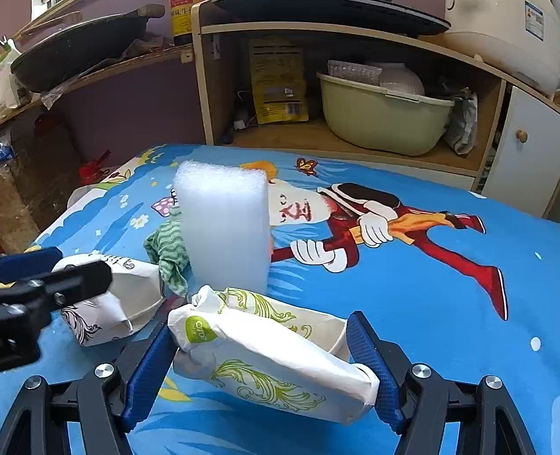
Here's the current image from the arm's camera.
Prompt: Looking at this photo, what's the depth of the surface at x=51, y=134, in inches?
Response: The depth is 22.7 inches.

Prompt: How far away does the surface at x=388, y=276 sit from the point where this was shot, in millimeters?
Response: About 201 millimeters.

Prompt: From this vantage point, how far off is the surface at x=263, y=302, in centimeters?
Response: I'd say 12.1 centimeters.

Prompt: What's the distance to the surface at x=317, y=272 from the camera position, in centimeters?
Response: I'd estimate 20.6 centimeters.

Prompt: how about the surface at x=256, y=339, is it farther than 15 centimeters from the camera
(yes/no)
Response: no

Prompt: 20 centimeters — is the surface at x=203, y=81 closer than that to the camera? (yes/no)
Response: no

